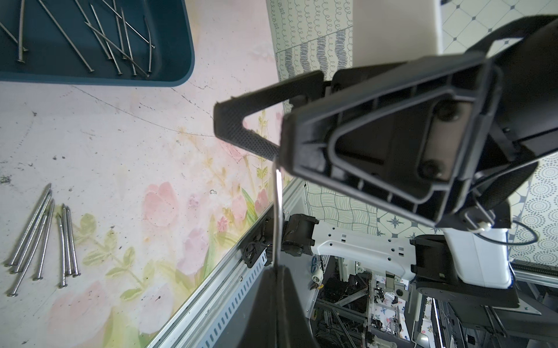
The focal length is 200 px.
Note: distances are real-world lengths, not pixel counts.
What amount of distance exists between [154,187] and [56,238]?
0.110m

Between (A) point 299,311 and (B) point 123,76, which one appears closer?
(A) point 299,311

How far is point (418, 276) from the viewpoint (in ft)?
1.143

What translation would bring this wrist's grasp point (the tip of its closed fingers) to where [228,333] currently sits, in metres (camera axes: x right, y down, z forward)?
(-0.102, 0.286, 0.334)

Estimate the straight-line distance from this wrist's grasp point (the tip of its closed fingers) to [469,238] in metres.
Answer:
0.262

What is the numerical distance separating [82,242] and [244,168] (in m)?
0.300

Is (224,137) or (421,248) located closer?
(224,137)

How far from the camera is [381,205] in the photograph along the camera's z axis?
0.253ft

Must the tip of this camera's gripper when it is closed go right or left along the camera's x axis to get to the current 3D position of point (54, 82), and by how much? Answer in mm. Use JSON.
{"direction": "left", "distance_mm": 183}

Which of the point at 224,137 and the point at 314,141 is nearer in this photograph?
the point at 314,141

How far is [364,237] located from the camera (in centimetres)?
41.1

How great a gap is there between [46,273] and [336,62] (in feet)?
2.292

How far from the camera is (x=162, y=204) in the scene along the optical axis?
306 mm

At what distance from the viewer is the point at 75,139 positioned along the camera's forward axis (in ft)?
0.724

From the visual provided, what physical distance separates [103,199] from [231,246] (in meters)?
0.261

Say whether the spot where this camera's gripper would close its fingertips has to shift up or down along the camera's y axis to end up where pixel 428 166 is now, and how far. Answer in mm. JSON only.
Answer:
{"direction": "up", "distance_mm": 52}

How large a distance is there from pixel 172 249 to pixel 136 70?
0.838 feet

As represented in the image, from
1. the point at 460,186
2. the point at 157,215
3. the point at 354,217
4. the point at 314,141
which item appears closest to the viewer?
the point at 314,141

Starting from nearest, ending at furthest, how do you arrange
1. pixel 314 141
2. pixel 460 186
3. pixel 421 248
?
pixel 314 141, pixel 460 186, pixel 421 248

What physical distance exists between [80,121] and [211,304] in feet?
1.175

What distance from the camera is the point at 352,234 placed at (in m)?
0.421

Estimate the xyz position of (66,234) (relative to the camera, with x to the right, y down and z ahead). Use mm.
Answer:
(-229, 67, 214)

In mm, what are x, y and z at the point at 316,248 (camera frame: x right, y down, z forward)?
(89, 160, 424)

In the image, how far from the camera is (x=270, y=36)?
1.845ft

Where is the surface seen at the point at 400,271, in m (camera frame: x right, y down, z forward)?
(0.232, 0.176, 0.362)

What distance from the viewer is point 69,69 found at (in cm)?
21.2

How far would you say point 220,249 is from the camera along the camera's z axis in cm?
41.2
